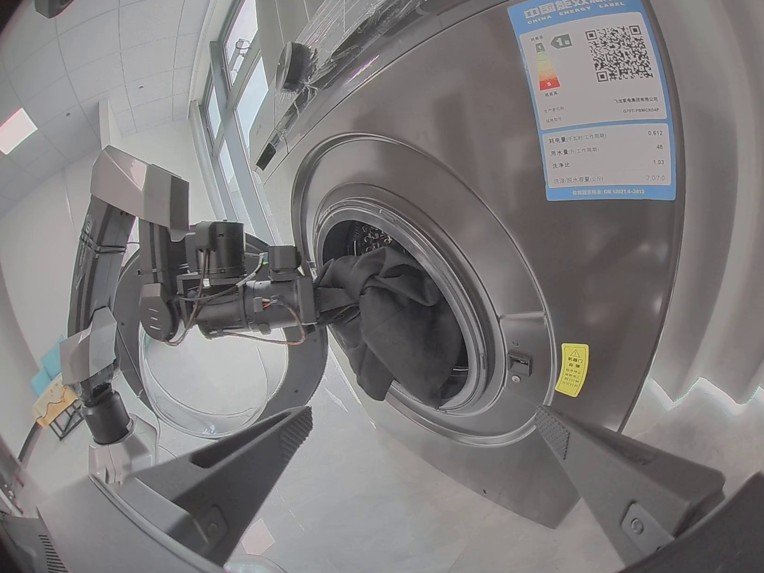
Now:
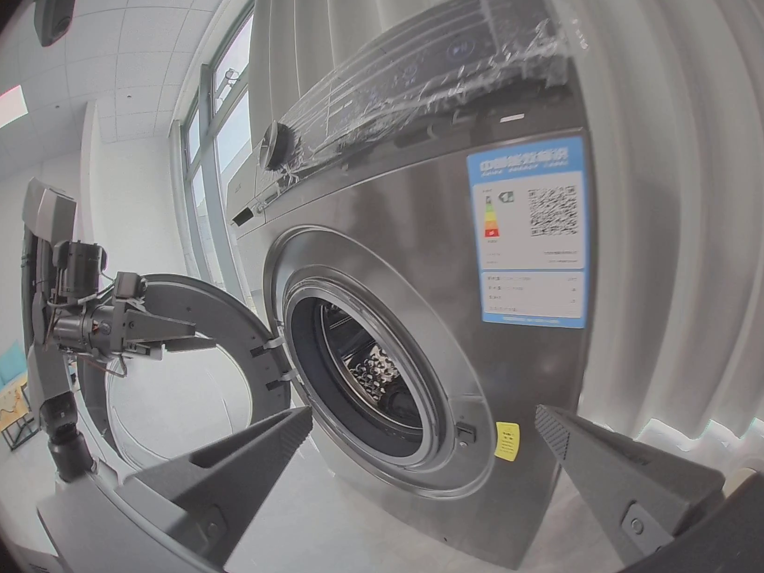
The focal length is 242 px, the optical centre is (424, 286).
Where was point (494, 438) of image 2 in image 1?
[556, 367]
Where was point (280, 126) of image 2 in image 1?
[294, 45]
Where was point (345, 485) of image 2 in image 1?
[385, 433]
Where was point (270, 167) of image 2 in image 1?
[287, 87]
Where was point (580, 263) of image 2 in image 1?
[662, 112]
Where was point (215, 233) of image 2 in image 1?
[247, 200]
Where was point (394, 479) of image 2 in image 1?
[435, 424]
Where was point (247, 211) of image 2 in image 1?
[270, 149]
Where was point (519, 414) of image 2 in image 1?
[590, 332]
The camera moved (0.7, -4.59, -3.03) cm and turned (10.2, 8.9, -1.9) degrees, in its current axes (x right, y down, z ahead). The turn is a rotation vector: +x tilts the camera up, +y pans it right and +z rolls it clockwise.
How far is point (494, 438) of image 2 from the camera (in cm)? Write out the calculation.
Match in image 1: (556, 367)
Lens distortion: too large to triangulate
Depth ≈ 19.8 cm
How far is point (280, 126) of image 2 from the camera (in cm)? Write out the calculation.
Match in image 1: (294, 45)
Lens distortion: too large to triangulate
Depth ≈ 21.8 cm
